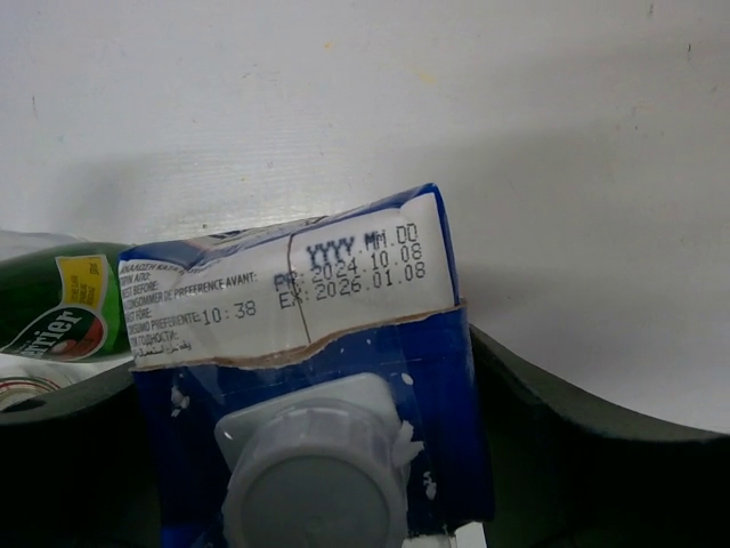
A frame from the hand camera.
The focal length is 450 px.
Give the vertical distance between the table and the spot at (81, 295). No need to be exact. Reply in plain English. Measured up from the table, the spot at (81, 295) is at 114 mm.
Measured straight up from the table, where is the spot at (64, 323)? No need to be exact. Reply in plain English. Measured up from the table, the spot at (64, 323) is at 120 mm.
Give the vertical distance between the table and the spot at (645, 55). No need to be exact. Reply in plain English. Relative to the table, the height of the spot at (645, 55) is 0 mm.
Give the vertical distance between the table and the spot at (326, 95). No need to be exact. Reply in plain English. The spot at (326, 95) is 0 mm above the table.
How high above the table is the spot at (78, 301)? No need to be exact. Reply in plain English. Relative to the table, the height of the spot at (78, 301) is 115 mm.
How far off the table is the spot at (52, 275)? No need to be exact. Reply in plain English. Relative to the table, the height of the spot at (52, 275) is 121 mm.
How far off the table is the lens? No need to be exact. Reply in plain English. The lens's height over the table is 304 mm.
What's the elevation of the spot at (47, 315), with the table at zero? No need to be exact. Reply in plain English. Measured up from the table, the spot at (47, 315) is at 127 mm.
